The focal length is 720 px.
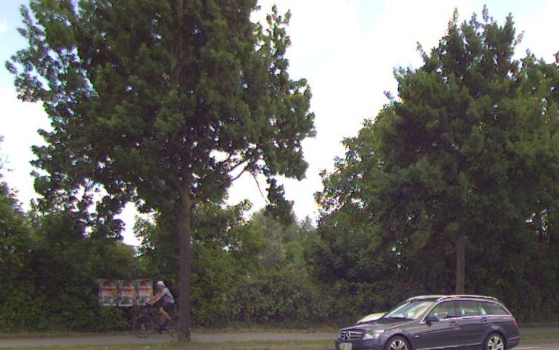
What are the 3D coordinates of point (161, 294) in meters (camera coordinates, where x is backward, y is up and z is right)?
(-22.88, -3.67, -3.77)

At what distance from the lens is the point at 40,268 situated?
23974 millimetres

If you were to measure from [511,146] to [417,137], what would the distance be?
11.2ft

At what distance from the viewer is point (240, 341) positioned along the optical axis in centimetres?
1941

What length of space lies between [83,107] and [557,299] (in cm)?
2557

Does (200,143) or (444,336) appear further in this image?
(200,143)

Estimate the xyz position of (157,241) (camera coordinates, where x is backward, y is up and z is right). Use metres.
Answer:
(-21.97, -1.96, -3.70)

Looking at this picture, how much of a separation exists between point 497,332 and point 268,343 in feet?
21.6

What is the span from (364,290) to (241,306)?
223 inches

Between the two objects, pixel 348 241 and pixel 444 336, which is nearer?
pixel 444 336

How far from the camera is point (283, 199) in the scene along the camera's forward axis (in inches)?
868

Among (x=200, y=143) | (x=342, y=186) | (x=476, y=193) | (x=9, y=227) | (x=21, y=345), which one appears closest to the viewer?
(x=21, y=345)

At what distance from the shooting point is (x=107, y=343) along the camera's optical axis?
18.4 meters

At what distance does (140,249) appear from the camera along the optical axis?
26139mm

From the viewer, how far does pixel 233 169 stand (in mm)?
21819

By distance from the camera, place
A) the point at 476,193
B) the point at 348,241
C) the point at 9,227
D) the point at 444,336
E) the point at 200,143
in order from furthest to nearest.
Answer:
the point at 348,241
the point at 476,193
the point at 9,227
the point at 200,143
the point at 444,336

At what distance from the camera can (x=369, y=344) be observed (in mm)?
15094

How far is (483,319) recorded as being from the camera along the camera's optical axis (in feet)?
52.0

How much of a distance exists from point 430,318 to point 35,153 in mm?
12622

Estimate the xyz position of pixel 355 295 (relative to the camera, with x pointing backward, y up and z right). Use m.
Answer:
(-28.49, -4.64, 3.06)

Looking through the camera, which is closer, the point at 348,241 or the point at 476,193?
the point at 476,193

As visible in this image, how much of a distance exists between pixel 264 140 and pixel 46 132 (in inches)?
238

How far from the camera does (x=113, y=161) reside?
19.0 metres
